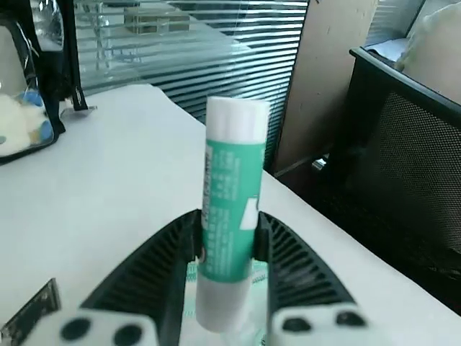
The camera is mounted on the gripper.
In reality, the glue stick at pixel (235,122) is 2.2 cm wide.
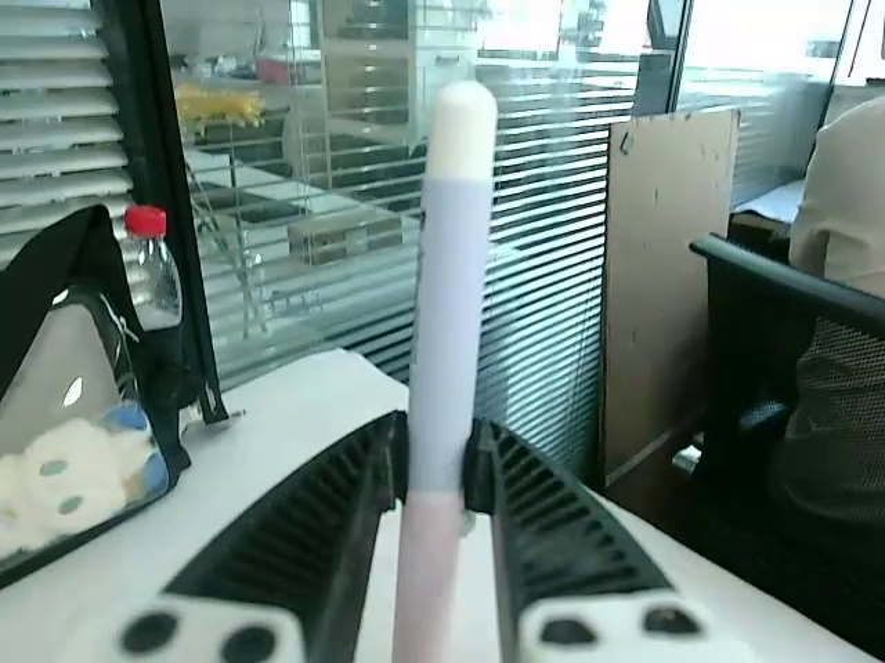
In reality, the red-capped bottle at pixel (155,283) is 3.2 cm wide.
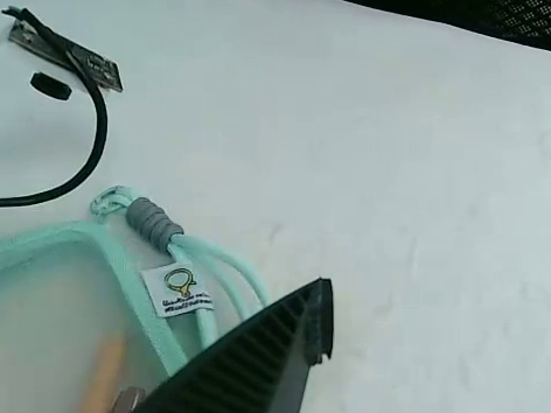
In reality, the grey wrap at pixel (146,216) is 1.7 cm wide.
